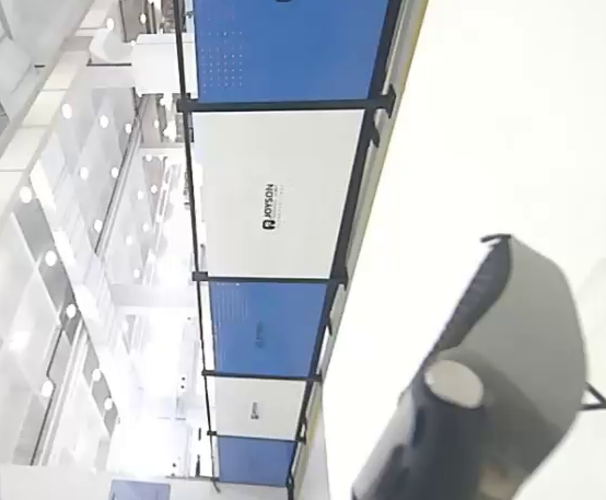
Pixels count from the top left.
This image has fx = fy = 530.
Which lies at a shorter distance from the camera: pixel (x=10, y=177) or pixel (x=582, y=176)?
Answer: Looking at pixel (x=10, y=177) and pixel (x=582, y=176), the camera sits closer to pixel (x=582, y=176).
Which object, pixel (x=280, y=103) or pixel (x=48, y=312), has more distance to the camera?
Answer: Comparing pixel (x=280, y=103) with pixel (x=48, y=312), the object at greater depth is pixel (x=48, y=312).
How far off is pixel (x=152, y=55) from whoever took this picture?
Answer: The distance from the camera to pixel (x=152, y=55) is 6.33 m.
